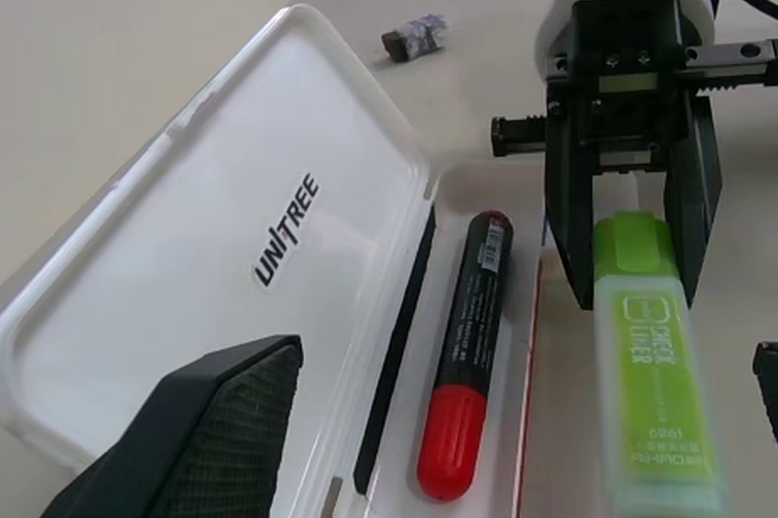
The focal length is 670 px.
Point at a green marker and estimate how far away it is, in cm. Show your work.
Pixel: (659, 392)
Edge pixels: (599, 384), (700, 371)
Size in the image = sqrt((700 - 599)**2 + (384 - 371)**2) = 102 px
Real size ~ 2.4 cm
Depth = focal length * real size / size in the image = 670 * 2.4 / 102 = 15.8 cm
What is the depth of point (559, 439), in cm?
20.5
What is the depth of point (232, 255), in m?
0.189
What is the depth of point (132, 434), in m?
0.068
